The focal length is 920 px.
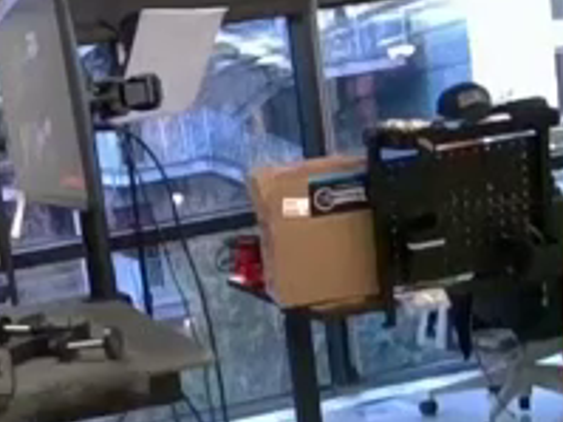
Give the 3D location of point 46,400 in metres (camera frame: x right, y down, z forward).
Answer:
(-0.271, 0.220, 1.030)

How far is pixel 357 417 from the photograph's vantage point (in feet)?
11.934

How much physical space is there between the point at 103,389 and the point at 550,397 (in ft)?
9.177

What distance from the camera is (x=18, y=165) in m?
1.334

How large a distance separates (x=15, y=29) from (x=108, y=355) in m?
0.471

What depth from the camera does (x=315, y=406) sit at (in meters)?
2.733

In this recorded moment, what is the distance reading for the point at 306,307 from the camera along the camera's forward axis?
2.426 meters

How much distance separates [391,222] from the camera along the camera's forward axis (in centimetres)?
236.1

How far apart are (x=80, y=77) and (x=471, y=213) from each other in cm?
153.6

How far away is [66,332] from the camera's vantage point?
119.5cm

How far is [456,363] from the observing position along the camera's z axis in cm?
381.8

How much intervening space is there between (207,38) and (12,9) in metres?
1.842

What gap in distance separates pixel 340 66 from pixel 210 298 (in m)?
1.055

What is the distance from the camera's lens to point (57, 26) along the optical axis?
3.471 feet

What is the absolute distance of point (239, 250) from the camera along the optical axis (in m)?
2.860

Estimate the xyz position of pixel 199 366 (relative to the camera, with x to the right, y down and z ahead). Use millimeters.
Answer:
(-99, 187, 1107)

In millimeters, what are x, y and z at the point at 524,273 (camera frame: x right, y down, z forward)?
(583, 164, 2485)
